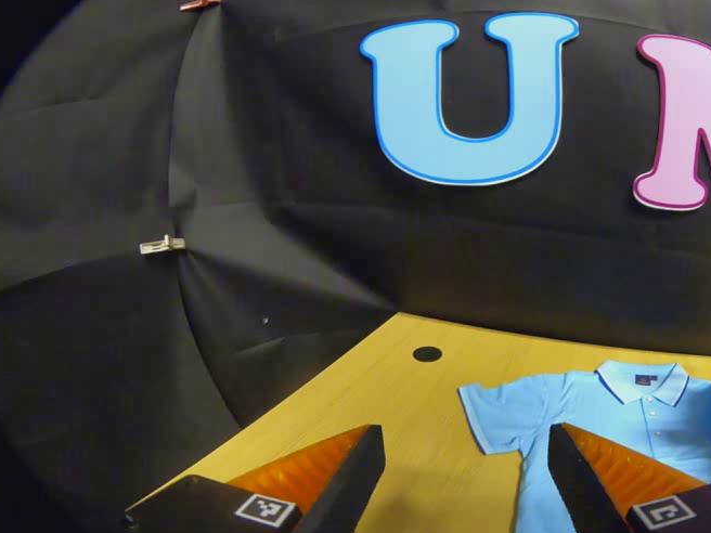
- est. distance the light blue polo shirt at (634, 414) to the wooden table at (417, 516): 13.1 inches
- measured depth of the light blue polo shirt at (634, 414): 12.5 inches
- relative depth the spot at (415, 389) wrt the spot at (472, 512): 9.1 inches
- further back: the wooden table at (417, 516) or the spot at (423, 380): the spot at (423, 380)
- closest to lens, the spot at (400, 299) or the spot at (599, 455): the spot at (599, 455)
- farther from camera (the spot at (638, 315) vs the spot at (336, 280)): the spot at (336, 280)
